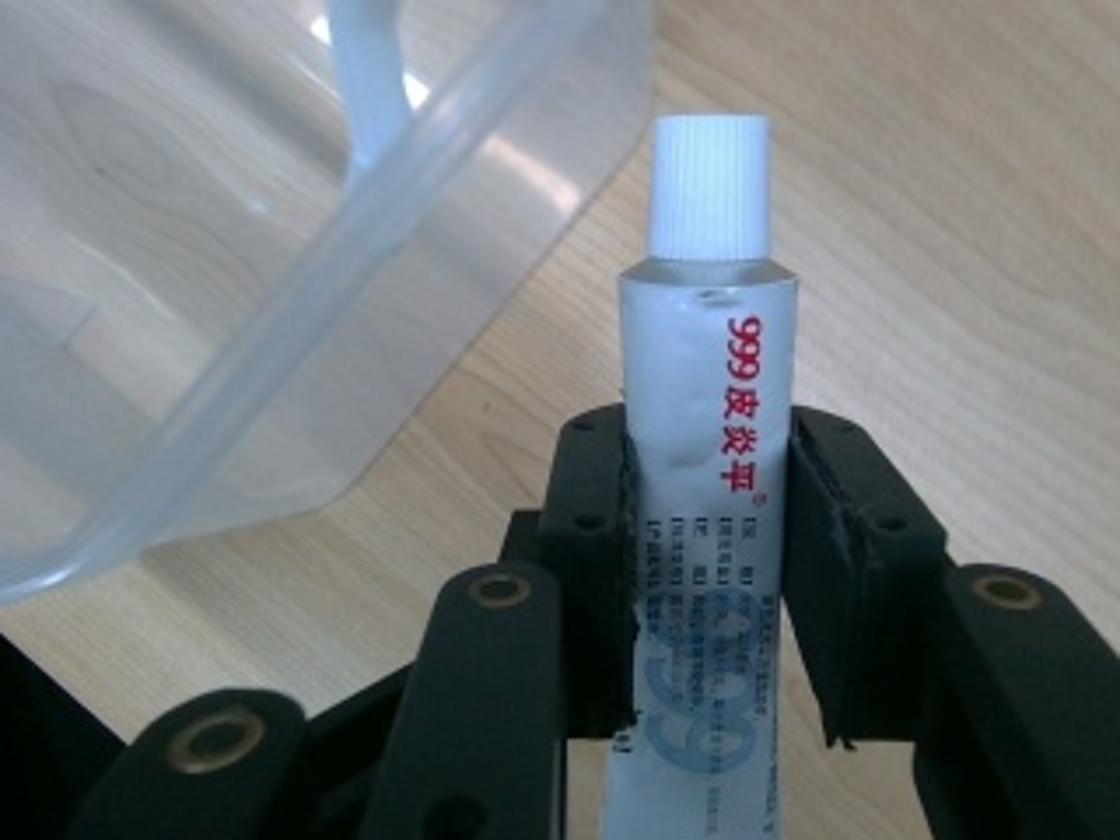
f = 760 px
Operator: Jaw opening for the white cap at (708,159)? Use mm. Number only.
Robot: 14
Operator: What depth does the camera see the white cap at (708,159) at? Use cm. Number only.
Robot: 9.1
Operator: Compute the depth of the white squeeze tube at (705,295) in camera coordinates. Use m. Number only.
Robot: 0.089
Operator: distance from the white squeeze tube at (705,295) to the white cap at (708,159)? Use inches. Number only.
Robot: 0.7
